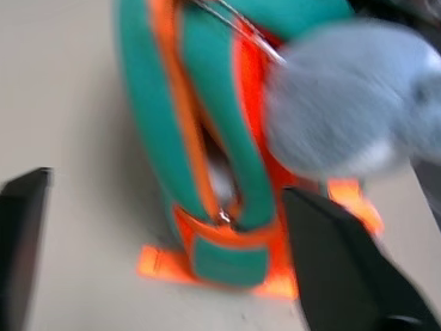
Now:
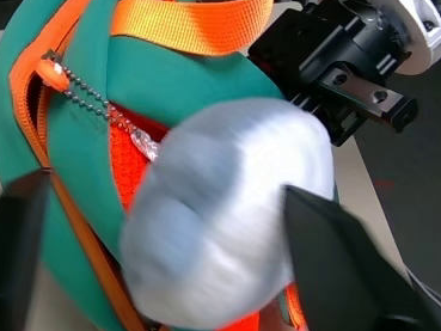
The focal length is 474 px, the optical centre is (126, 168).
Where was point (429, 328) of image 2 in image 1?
on the gripper
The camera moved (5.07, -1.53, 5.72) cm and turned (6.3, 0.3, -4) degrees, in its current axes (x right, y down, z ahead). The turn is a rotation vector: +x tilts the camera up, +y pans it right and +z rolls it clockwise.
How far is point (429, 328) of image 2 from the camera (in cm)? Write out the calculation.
Match in image 1: it moves with the camera, so can't triangulate
Depth by eye ≈ 7.7 cm
